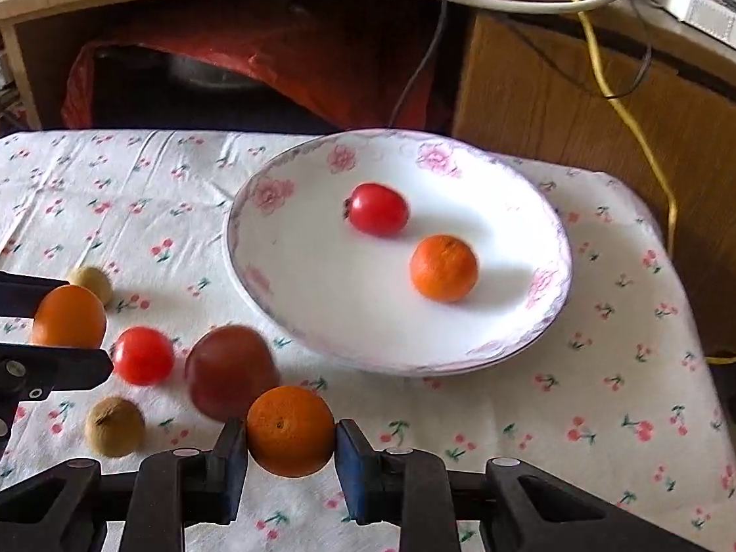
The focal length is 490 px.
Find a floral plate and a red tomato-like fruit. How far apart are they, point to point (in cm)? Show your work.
Floral plate: at (329, 284), depth ≈ 25.0 cm
Red tomato-like fruit: at (376, 209), depth ≈ 25.6 cm
Gap in the image plane ≈ 4.8 cm
Depth gap = 25.6 - 25.0 = 0.6 cm
Distance = √(gap in the image plane² + depth gap²) = √(4.8² + 0.6²) = 4.8 cm
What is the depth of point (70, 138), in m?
0.353
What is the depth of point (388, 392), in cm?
21.6
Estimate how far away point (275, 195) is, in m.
0.275
